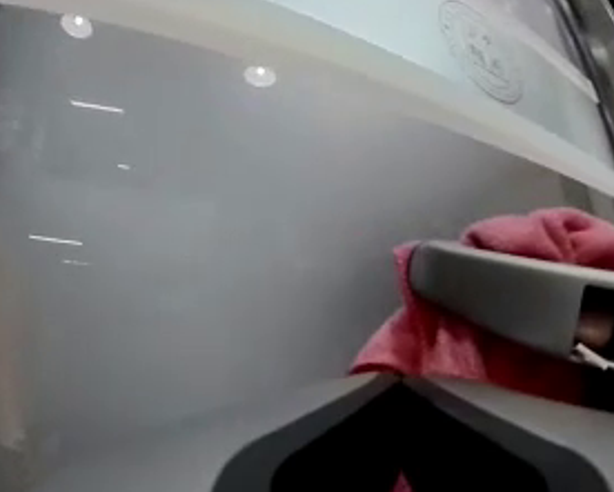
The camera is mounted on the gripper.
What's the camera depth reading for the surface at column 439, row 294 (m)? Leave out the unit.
0.13
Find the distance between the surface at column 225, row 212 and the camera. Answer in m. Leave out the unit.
0.21
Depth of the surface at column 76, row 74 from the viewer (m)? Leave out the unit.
0.20
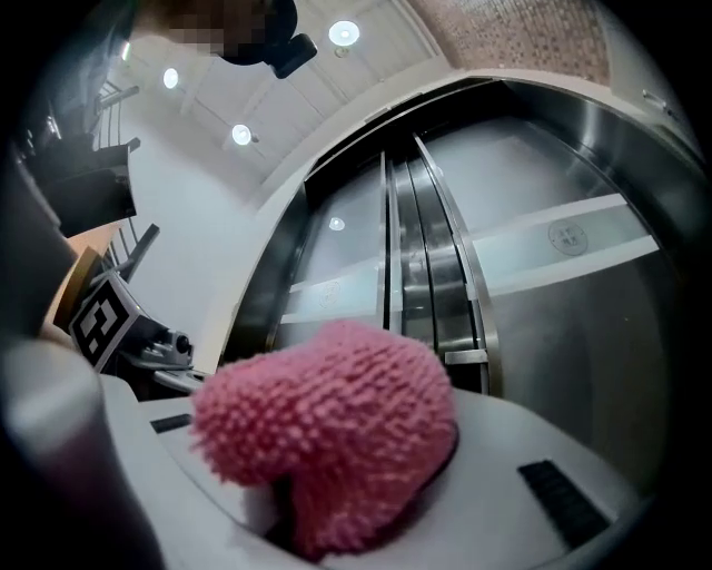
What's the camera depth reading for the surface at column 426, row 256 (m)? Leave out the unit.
0.51
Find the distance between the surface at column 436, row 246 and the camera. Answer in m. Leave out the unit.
0.50
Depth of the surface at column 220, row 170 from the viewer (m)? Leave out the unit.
2.46
